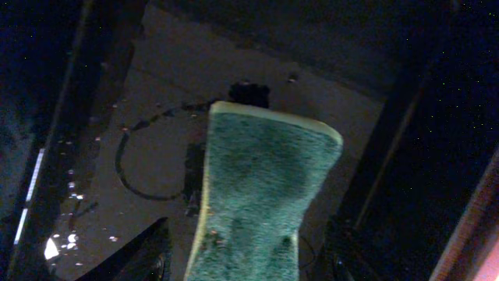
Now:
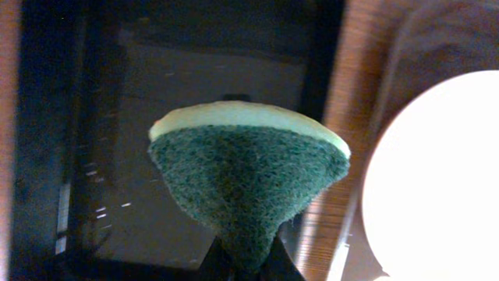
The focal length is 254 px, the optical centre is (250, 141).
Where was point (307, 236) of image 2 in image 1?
out of view
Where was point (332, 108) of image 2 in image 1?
hidden
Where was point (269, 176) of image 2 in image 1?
moved
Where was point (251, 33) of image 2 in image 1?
[351, 28]
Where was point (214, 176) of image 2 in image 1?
moved
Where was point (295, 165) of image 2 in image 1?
moved
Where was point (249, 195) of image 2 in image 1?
moved
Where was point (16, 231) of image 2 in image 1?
out of view
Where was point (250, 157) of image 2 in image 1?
moved
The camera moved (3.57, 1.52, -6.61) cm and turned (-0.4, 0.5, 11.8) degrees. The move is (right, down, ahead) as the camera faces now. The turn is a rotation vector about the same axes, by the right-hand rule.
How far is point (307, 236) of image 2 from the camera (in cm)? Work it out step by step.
Match in image 1: out of view, so can't triangulate
Estimated depth ≈ 21.5 cm
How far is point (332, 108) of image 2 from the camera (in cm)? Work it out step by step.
Match in image 1: hidden, so can't triangulate
Estimated depth ≈ 20.3 cm
